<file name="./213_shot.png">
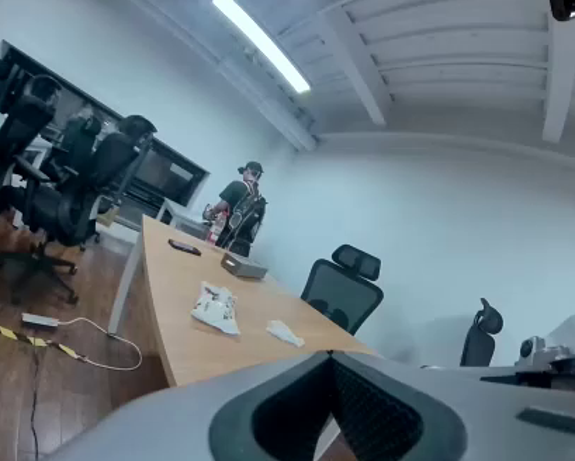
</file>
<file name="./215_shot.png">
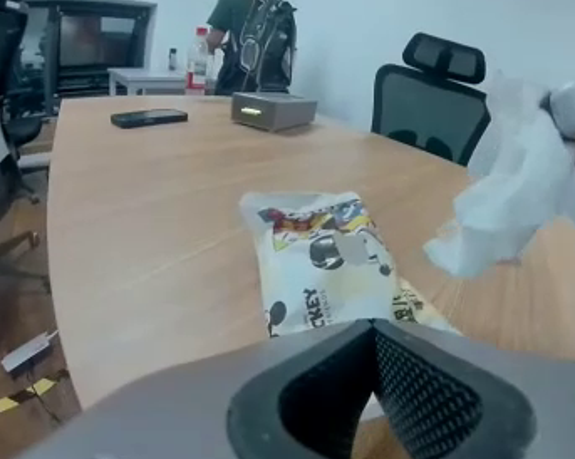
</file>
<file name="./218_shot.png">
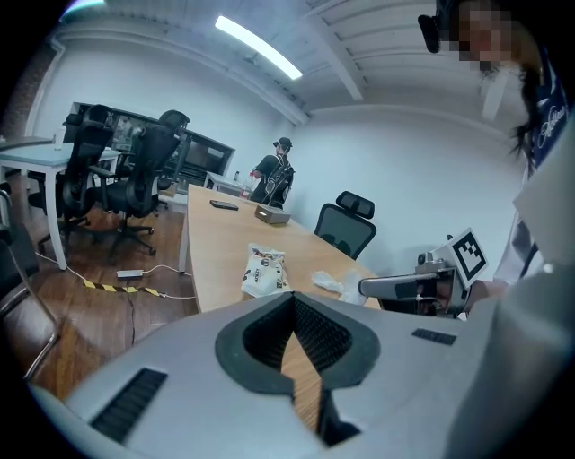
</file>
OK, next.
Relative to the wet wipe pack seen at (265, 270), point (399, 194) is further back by 1.0 m.
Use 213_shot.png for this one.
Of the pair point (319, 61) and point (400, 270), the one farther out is point (319, 61).
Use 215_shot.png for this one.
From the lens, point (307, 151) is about 0.5 m away.
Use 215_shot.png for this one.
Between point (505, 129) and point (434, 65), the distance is 1.1 m.
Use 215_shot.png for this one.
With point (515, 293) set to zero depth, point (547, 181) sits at -0.1 m.
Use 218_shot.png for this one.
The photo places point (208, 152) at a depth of 2.5 m.
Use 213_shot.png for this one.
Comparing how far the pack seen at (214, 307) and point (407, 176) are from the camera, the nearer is the pack seen at (214, 307).
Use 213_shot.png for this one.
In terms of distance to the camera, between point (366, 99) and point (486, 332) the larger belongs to point (366, 99).
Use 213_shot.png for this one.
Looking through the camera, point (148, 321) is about 1.4 m away.
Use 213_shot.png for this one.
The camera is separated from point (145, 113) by 2.4 m.
